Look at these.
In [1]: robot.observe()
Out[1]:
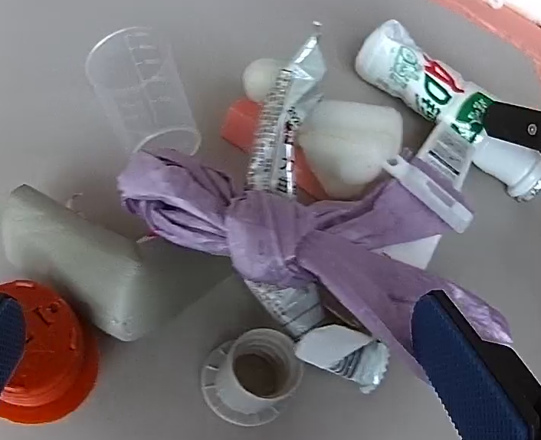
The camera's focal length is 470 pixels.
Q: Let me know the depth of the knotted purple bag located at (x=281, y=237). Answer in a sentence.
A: Measured from the camera, the knotted purple bag located at (x=281, y=237) is 12.1 cm away.
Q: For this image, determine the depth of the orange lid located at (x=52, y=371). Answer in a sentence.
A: Looking through the camera, the orange lid located at (x=52, y=371) is about 11.3 cm away.
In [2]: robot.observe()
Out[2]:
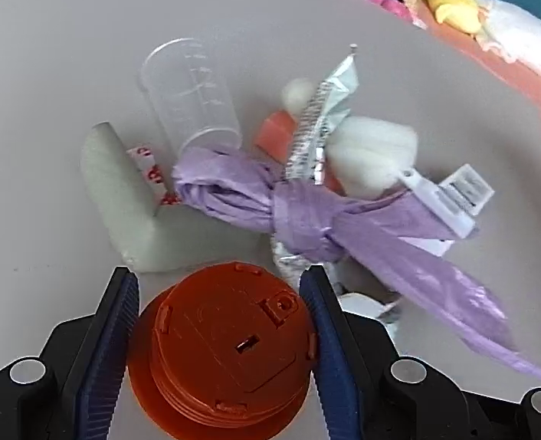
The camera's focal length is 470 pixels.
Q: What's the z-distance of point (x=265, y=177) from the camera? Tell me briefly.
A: The camera sees point (x=265, y=177) at a depth of 15.3 cm.
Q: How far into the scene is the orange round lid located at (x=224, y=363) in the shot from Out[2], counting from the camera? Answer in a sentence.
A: The camera depth at the orange round lid located at (x=224, y=363) in the shot from Out[2] is 9.6 cm.
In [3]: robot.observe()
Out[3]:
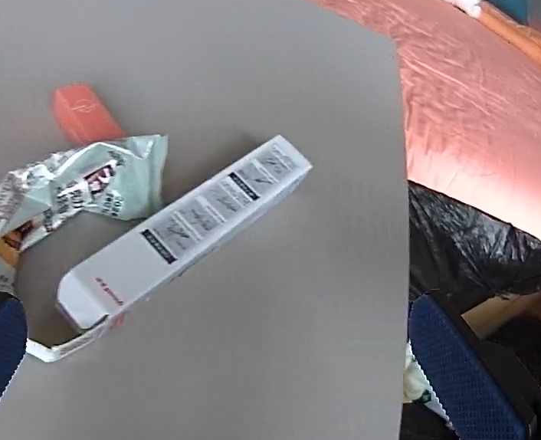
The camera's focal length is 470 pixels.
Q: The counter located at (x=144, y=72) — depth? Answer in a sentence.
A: The counter located at (x=144, y=72) lies at roughly 28.9 cm from the camera.
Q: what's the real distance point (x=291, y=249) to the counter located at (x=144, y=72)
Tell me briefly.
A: Straight-line distance, point (x=291, y=249) to the counter located at (x=144, y=72): 15.0 cm.
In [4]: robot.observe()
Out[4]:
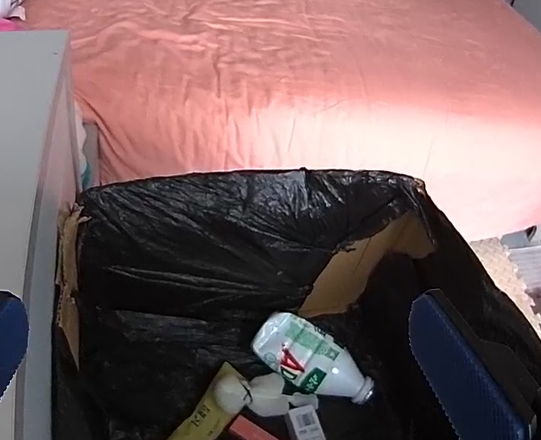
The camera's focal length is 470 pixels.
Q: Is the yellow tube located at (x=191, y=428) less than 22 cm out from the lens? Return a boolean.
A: False
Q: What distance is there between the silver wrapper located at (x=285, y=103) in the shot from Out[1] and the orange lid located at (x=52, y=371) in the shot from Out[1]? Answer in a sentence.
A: From the silver wrapper located at (x=285, y=103) in the shot from Out[1] to the orange lid located at (x=52, y=371) in the shot from Out[1] it is 10.2 cm.
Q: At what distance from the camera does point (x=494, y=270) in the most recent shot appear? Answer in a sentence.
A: Looking through the camera, point (x=494, y=270) in the most recent shot is about 129.8 cm away.
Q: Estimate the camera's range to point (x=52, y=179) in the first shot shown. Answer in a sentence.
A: The z-distance from the camera to point (x=52, y=179) in the first shot shown is 18.4 cm.
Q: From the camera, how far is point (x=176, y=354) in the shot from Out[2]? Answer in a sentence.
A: The distance from the camera to point (x=176, y=354) in the shot from Out[2] is 9.4 cm.
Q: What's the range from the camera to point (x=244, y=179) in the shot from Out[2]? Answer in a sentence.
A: Looking through the camera, point (x=244, y=179) in the shot from Out[2] is about 14.8 cm away.
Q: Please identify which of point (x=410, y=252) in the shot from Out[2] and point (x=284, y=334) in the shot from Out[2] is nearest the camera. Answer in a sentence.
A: Looking at point (x=410, y=252) in the shot from Out[2] and point (x=284, y=334) in the shot from Out[2], what sits nearer the lens is point (x=284, y=334) in the shot from Out[2].
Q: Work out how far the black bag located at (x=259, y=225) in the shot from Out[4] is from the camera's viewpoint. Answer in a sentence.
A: The distance from the camera to the black bag located at (x=259, y=225) in the shot from Out[4] comes out to 41.4 cm.
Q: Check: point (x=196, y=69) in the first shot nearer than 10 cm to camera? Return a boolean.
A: False
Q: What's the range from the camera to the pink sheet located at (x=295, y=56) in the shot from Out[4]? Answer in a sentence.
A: The pink sheet located at (x=295, y=56) in the shot from Out[4] sits 94.3 cm from the camera.
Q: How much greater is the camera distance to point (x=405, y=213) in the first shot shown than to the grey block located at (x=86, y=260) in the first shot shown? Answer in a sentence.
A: The distance from the camera to point (x=405, y=213) in the first shot shown exceeds that to the grey block located at (x=86, y=260) in the first shot shown by 3.2 cm.
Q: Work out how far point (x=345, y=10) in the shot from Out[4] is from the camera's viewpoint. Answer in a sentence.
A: The distance from the camera to point (x=345, y=10) in the shot from Out[4] comes out to 114.7 cm.
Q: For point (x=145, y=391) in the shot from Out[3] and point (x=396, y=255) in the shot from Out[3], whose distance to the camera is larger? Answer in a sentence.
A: In terms of distance to the camera, between point (x=145, y=391) in the shot from Out[3] and point (x=396, y=255) in the shot from Out[3] the larger belongs to point (x=396, y=255) in the shot from Out[3].
